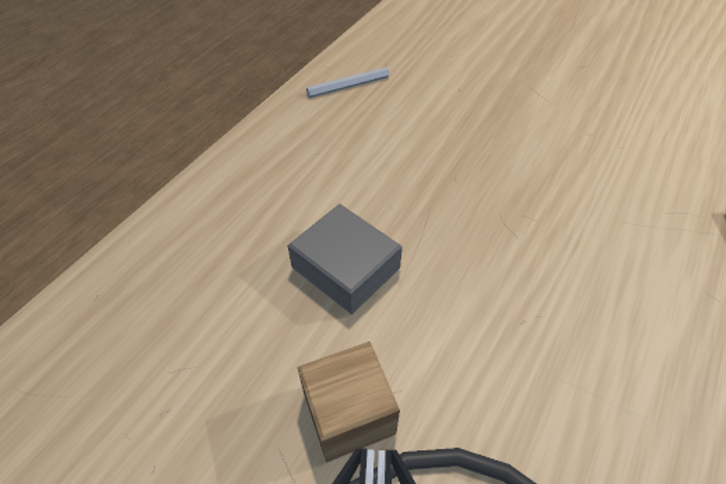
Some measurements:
(1) Left/right offset of the driver bit with respect to the end effector?
Solution: Left: 1.0 inches
(2) Left/right offset of the block at (344, 258) with respect to the end effector?
Solution: Left: 0.7 inches
(3) Left/right offset of the cube at (349, 400) with respect to the end effector?
Solution: Left: 0.4 inches
(4) Left/right offset of the spot at (512, 72) with respect to the end effector?
Solution: Right: 3.6 inches
